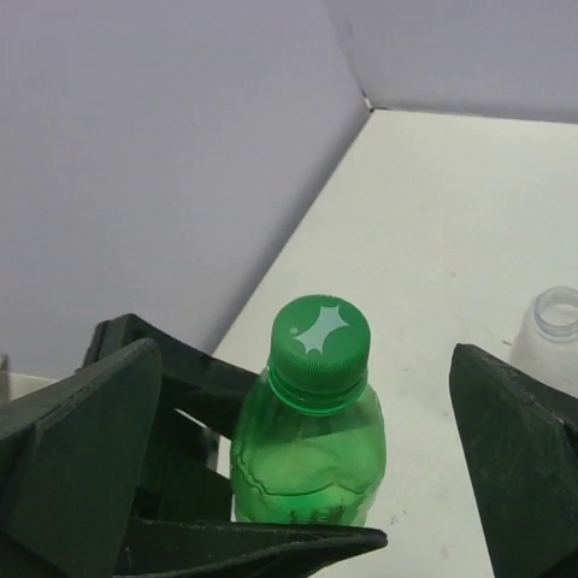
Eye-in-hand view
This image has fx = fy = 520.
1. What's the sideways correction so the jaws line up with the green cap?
right 0.5 cm
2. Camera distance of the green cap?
15.4 cm
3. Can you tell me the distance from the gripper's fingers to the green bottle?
3.9 cm
